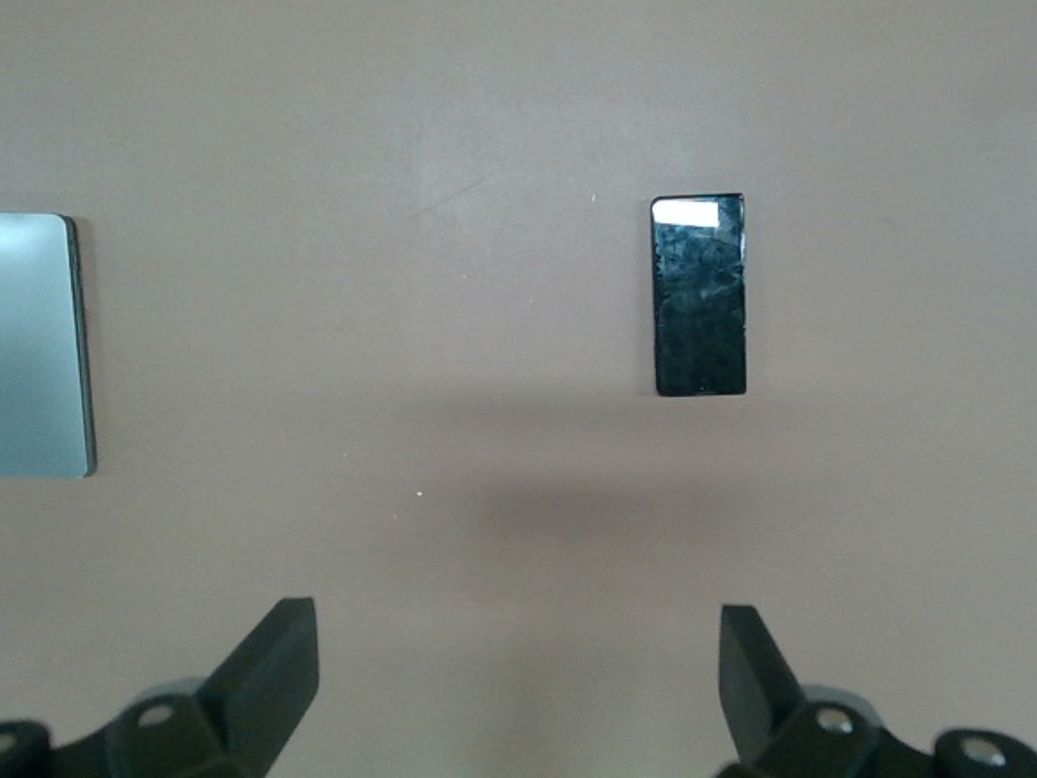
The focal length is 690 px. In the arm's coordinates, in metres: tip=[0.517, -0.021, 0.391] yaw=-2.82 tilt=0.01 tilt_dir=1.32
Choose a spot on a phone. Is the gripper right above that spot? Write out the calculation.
Phone: pixel (697, 229)
Spot straight below the gripper: (554, 383)
Offset right in the picture ≈ 0.113 m
Offset up in the picture ≈ 0.121 m
Picture right, in the arm's axes = (cos(yaw), sin(yaw)) = (cos(-2.82), sin(-2.82)) = (-0.949, -0.316)
Picture up, in the arm's axes = (-sin(yaw), cos(yaw)) = (0.316, -0.949)
Move = offset right × picture right + offset up × picture up = 0.113 × (-0.949, -0.316) + 0.121 × (0.316, -0.949) = (-0.069, -0.151) m
Target = tip + move = (0.517, -0.021) + (-0.069, -0.151) = (0.448, -0.172) m
Length of the move = √((-0.069)² + (-0.151)²) = 0.166 m
Lined up (within 0.02 m)? 0.166 ≥ 0.02, so no
